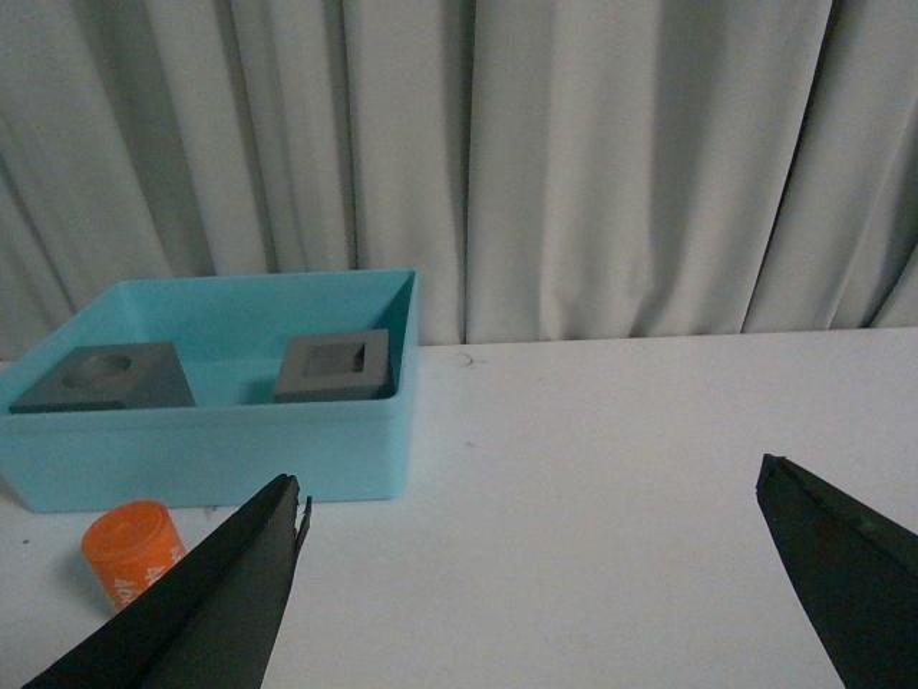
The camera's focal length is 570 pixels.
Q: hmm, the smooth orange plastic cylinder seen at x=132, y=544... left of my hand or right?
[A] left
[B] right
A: [A] left
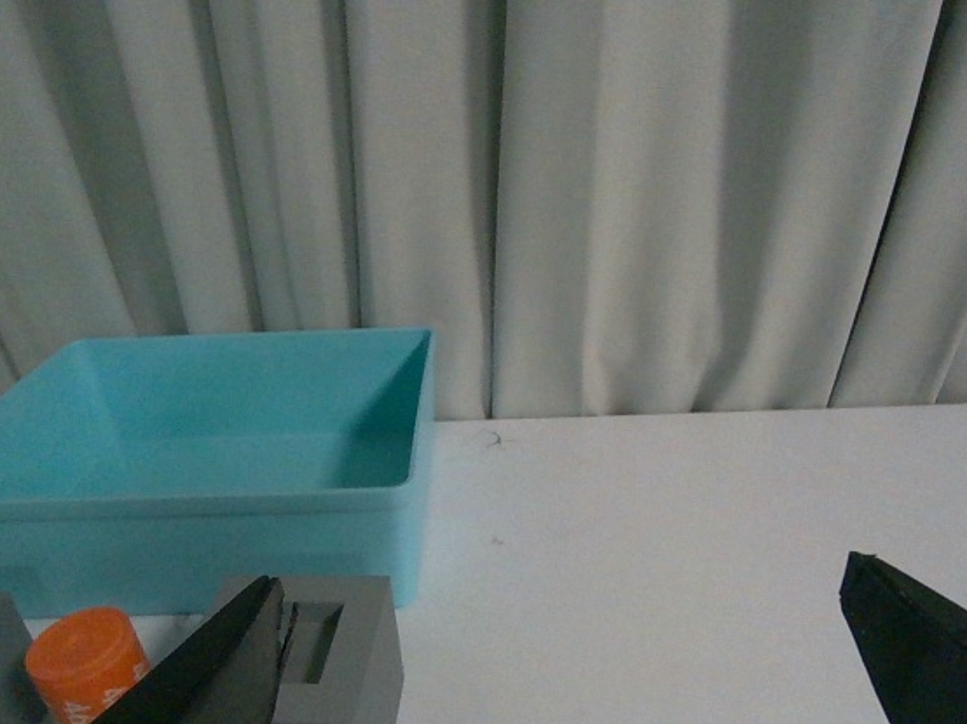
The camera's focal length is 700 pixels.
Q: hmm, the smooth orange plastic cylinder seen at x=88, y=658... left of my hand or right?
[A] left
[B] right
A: [A] left
